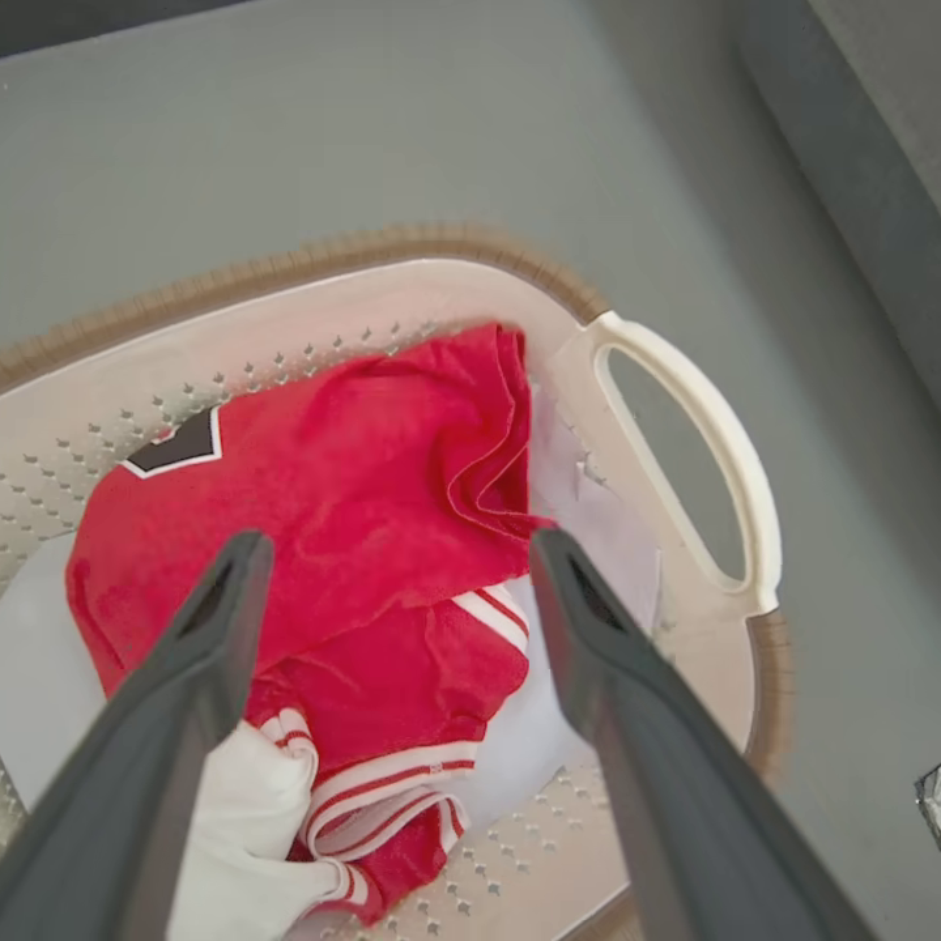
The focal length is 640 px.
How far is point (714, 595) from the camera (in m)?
0.222
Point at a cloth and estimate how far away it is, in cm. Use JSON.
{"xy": [362, 462], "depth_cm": 25.0}
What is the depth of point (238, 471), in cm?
24.3
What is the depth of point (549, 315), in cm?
23.4
